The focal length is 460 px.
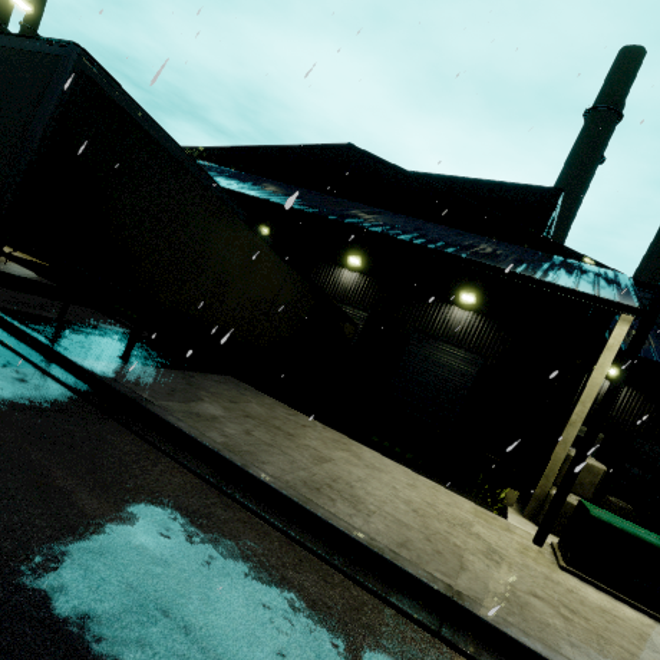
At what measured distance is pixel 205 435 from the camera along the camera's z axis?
6.51 meters

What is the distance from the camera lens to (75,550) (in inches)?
131

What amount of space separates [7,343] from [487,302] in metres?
16.3

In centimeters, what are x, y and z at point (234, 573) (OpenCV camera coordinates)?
(-89, 224, 401)

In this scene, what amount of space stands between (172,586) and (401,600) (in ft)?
8.29

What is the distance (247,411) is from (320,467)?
2.33m

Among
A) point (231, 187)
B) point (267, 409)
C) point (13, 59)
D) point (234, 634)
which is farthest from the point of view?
point (231, 187)

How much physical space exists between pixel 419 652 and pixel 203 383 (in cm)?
705

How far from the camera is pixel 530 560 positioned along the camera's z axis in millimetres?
7584

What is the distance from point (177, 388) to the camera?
28.1 feet

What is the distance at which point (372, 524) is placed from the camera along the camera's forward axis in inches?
237

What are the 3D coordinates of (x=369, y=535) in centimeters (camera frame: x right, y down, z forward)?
(46, 252, 553)

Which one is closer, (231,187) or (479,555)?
(479,555)

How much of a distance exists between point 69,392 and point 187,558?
399cm

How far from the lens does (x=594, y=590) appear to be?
24.6 ft

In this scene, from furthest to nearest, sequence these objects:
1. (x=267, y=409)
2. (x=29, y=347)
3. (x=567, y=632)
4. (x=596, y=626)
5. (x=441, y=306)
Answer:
(x=441, y=306) → (x=267, y=409) → (x=29, y=347) → (x=596, y=626) → (x=567, y=632)

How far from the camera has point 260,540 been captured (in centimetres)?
482

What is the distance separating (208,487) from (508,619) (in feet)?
12.1

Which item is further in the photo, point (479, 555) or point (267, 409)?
point (267, 409)

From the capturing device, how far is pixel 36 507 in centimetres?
363

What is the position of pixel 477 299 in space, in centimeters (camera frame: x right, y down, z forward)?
(563, -115, 1888)

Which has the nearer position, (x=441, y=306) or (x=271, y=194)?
(x=271, y=194)

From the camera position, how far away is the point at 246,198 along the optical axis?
52.2 ft
